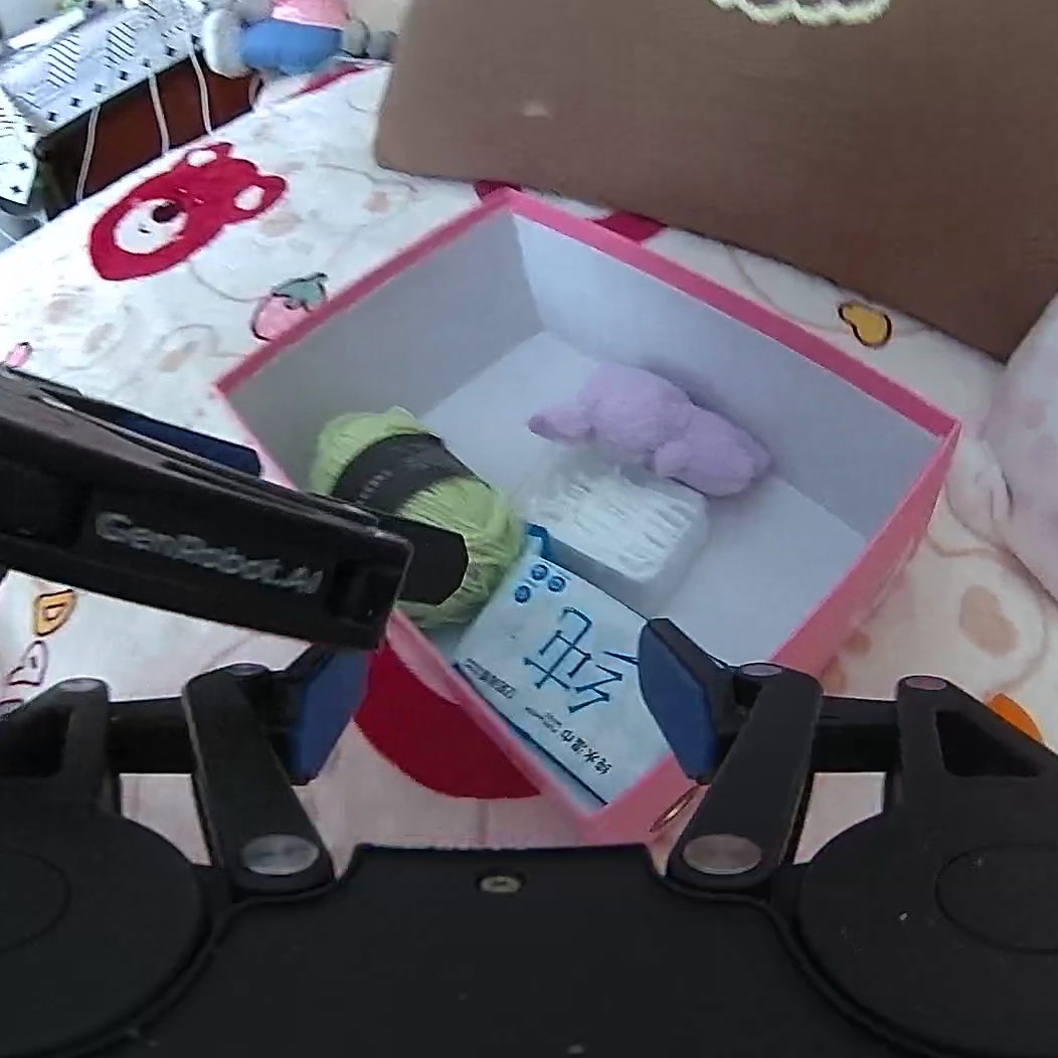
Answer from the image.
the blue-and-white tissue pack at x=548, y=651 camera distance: 32 centimetres
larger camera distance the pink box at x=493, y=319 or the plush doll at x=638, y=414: the pink box
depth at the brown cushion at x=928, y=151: 34 centimetres
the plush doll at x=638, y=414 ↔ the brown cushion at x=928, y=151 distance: 23 centimetres
